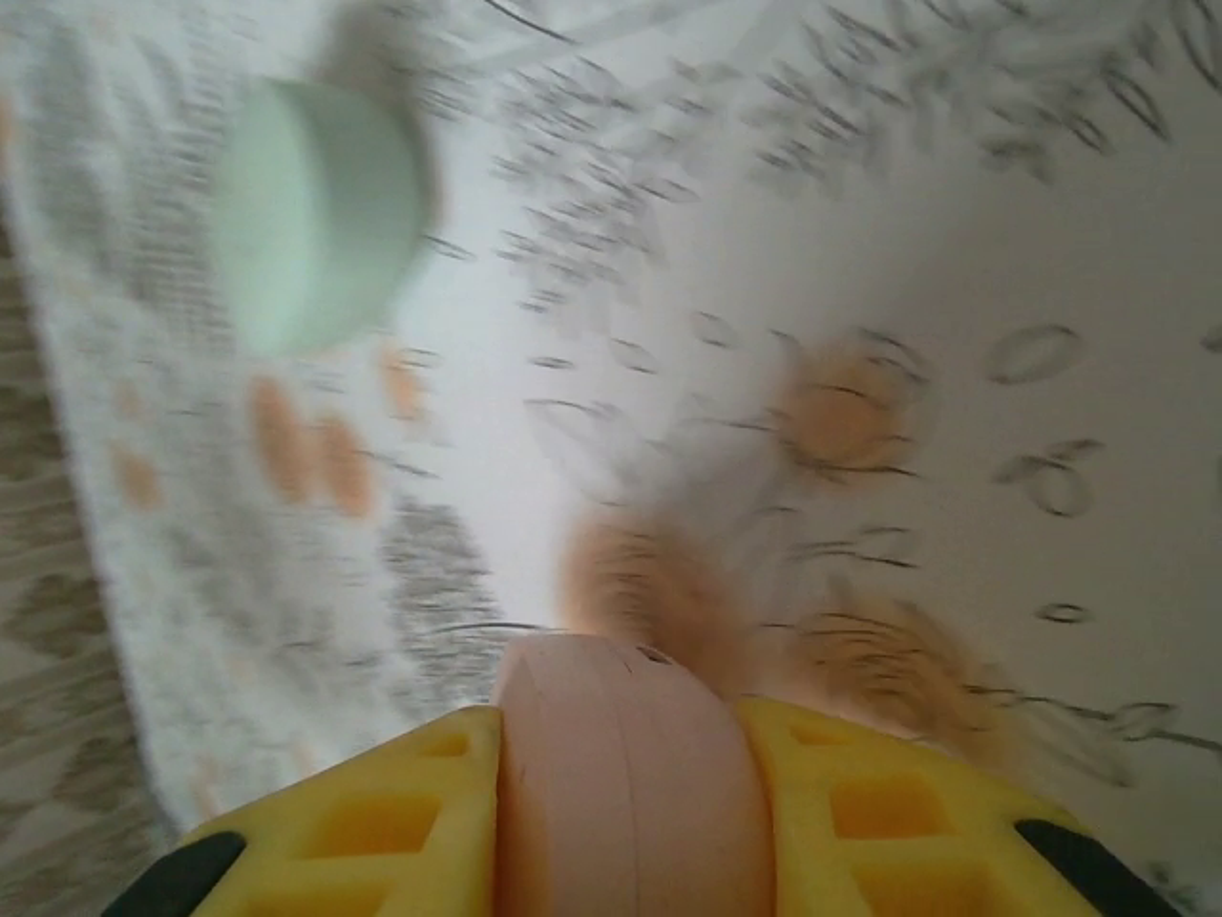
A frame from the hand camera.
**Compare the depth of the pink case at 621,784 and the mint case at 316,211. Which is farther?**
The mint case.

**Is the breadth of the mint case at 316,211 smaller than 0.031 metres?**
Nope.

